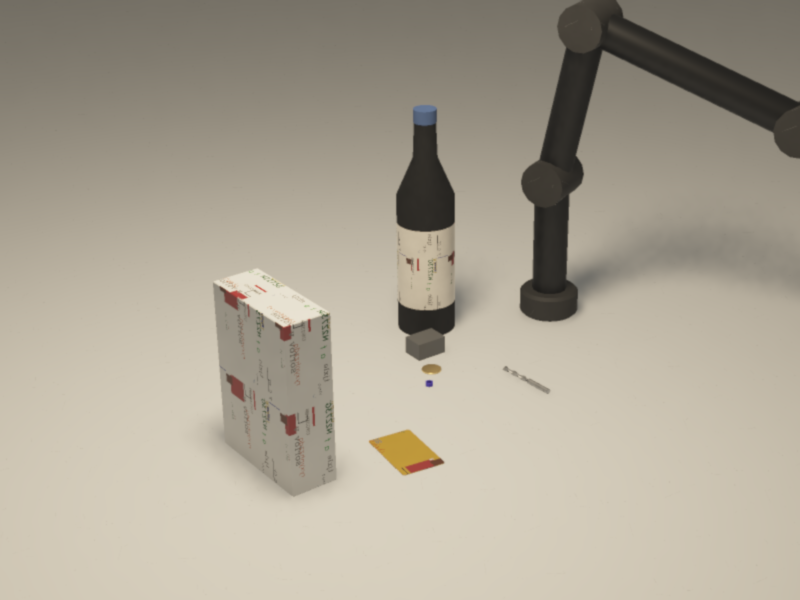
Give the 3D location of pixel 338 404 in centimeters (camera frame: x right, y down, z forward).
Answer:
(-7.4, 12.6, 176.0)

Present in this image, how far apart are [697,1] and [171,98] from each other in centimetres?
136.8

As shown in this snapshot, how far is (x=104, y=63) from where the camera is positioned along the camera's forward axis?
311.0 centimetres

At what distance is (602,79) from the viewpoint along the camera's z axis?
295.0 centimetres

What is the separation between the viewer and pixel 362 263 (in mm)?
2138

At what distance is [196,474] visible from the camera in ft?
5.322

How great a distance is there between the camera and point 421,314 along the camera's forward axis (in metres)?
1.904

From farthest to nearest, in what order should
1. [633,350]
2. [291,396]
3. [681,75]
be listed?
[633,350] > [681,75] > [291,396]

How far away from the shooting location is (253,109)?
2807 millimetres

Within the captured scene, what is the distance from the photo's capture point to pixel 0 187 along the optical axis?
2445mm

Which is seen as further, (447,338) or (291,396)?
(447,338)

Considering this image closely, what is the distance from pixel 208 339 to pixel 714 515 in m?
0.722

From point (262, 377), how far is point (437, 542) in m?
0.256

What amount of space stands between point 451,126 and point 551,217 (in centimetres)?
82.7

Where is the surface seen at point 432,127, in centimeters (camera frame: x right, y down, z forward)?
(4.1, -21.5, 182.3)

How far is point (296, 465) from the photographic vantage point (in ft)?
5.132
